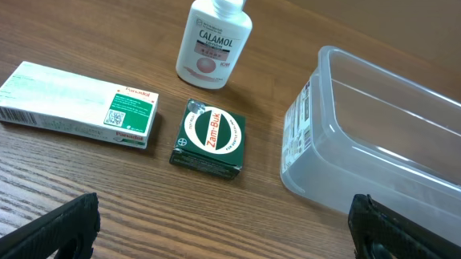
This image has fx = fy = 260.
If the container at column 382, row 139 is the target, which direction of camera turn would correct the aim, left or right?
=> right
After spinning the image a full circle, would the white-and-green carton at column 51, row 99 lie right or left of centre?
=> left
Is the white-and-green carton at column 51, row 99 most distant from the right or left edge of the photo?
=> right
